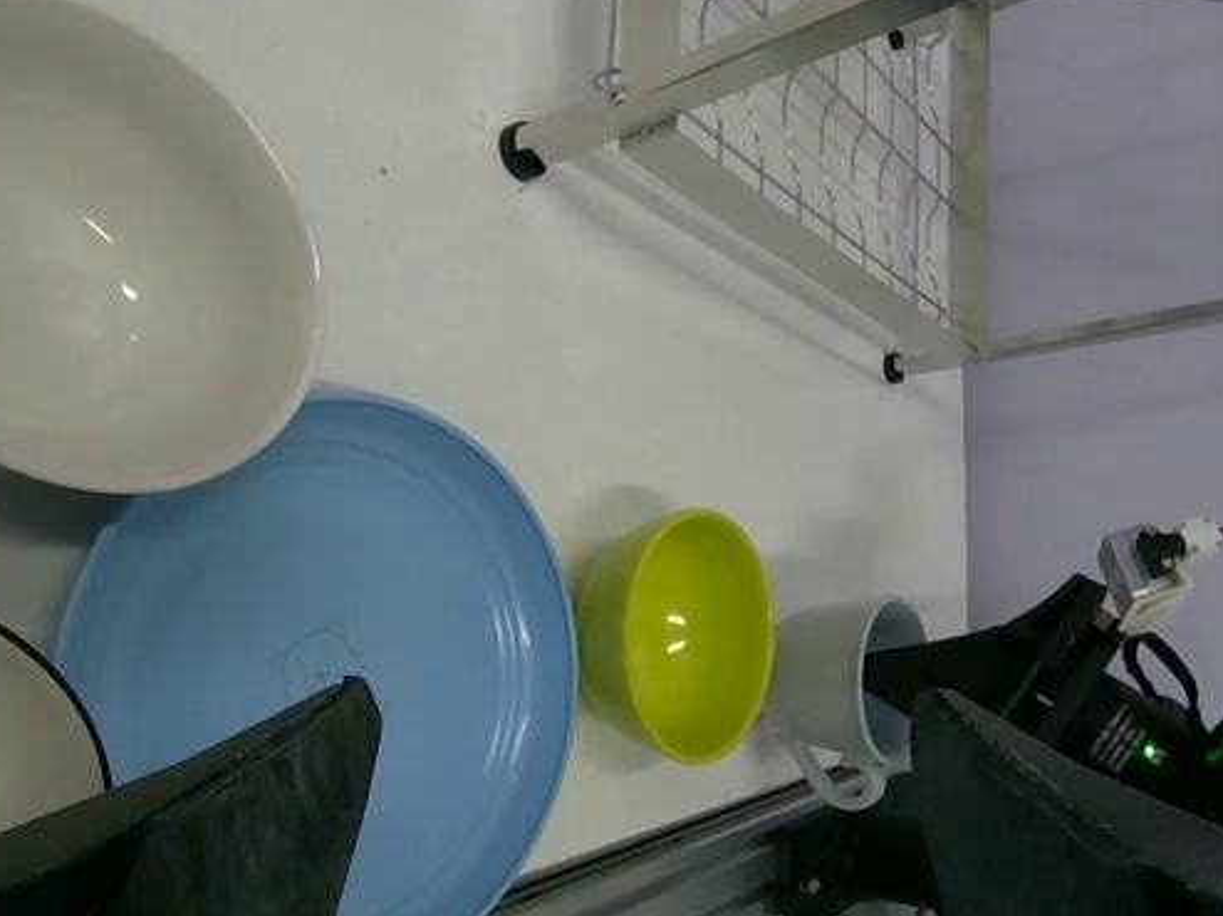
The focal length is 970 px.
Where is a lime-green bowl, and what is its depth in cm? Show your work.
Pixel: (672, 600)
Edge pixels: (675, 516), (675, 758)
Apparent size = 758 - 516 = 242 px
True size: about 10.6 cm
Distance = focal length * true size / apparent size = 970 * 10.6 / 242 = 42.5 cm
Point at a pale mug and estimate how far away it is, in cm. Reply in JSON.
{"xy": [820, 706], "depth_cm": 48.5}
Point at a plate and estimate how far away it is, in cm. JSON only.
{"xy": [375, 550], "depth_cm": 35.3}
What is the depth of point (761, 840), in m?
0.571
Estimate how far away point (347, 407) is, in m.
0.326
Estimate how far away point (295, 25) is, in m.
0.334
